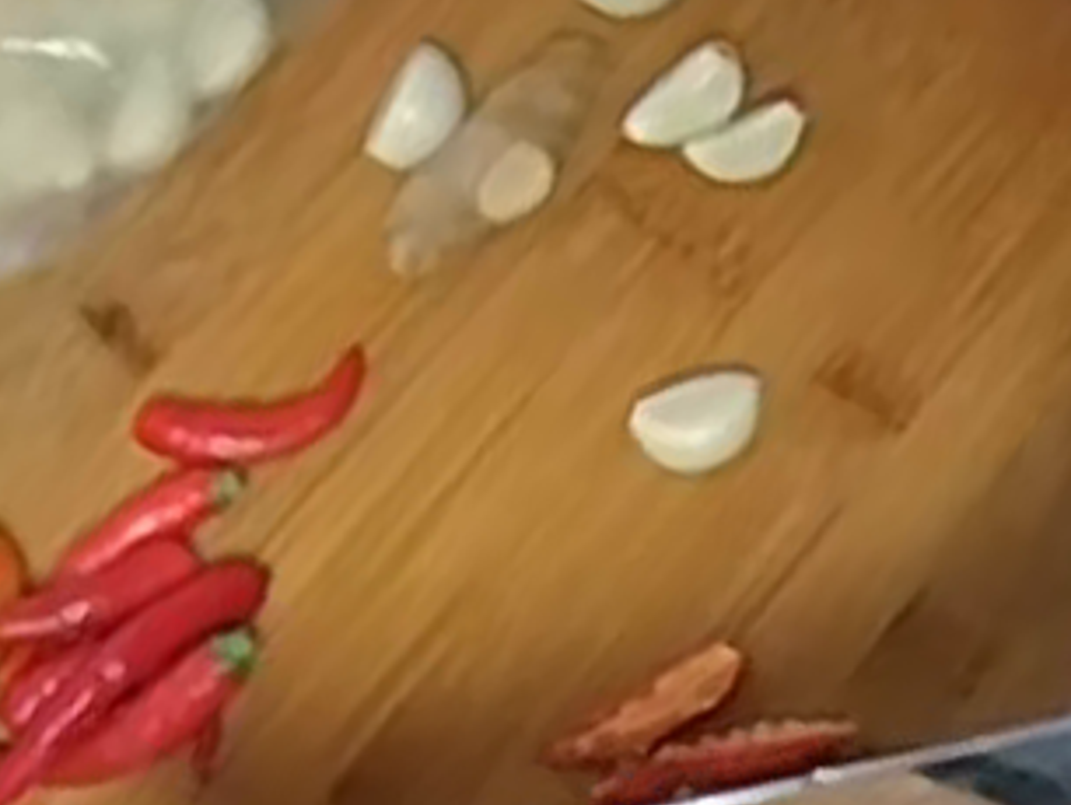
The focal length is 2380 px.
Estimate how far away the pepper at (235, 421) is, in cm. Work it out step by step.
Opposite edges: (131, 438), (364, 383)
Real size ≈ 4.9 cm
Apparent size = sqrt((364 - 131)^2 + (438 - 383)^2) = 239 px
Distance from the camera = focal length * real size / apparent size = 2380 * 4.9 / 239 = 48.8 cm
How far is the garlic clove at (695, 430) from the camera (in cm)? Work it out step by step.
Opposite edges: (628, 422), (759, 422)
Real size ≈ 2.7 cm
Apparent size = 759 - 628 = 131 px
Distance from the camera = focal length * real size / apparent size = 2380 * 2.7 / 131 = 49.1 cm
